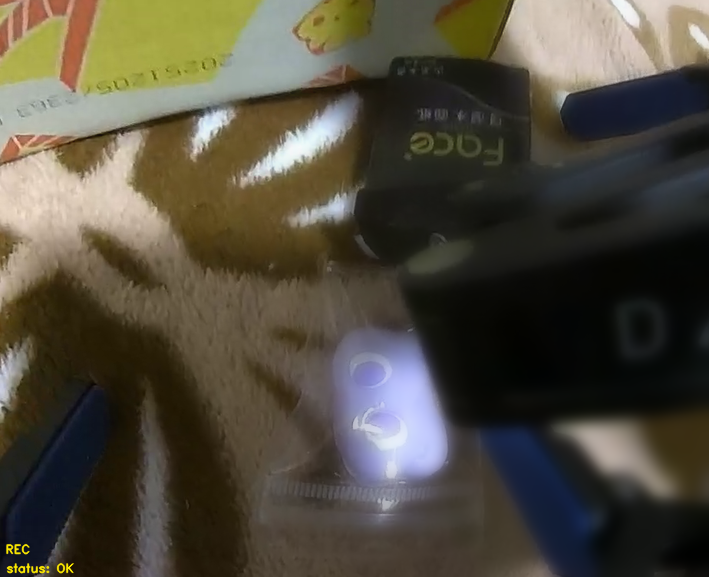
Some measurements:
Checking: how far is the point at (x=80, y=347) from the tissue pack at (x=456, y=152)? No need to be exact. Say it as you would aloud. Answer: one hundred fifteen millimetres
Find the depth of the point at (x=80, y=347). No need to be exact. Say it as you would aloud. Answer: one hundred twelve millimetres
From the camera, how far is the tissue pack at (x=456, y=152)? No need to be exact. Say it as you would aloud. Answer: one hundred twenty-three millimetres
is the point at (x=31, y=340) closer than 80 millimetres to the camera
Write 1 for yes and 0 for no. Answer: 0
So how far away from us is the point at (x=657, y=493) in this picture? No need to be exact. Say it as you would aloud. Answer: one hundred twenty-five millimetres
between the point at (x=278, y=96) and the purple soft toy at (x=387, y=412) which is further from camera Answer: the point at (x=278, y=96)
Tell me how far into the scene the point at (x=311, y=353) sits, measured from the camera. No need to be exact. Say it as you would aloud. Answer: one hundred twenty-five millimetres
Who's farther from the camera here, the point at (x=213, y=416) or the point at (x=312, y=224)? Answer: the point at (x=312, y=224)
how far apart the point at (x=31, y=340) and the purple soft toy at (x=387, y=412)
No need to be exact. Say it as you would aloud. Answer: ninety-eight millimetres
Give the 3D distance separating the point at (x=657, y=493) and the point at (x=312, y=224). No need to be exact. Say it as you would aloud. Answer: one hundred forty-seven millimetres
